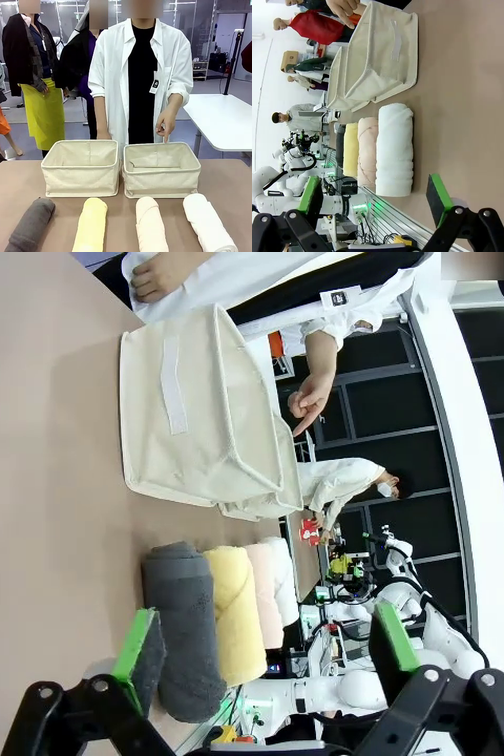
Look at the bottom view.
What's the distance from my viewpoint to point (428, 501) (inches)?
Approximately 170.4 in.
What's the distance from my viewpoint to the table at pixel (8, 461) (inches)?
Approximately 10.2 in.
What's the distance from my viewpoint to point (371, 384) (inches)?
Approximately 174.8 in.
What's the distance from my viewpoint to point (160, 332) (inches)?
Approximately 17.5 in.
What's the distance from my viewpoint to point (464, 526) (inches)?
Approximately 158.1 in.
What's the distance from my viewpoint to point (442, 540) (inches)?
Approximately 168.8 in.
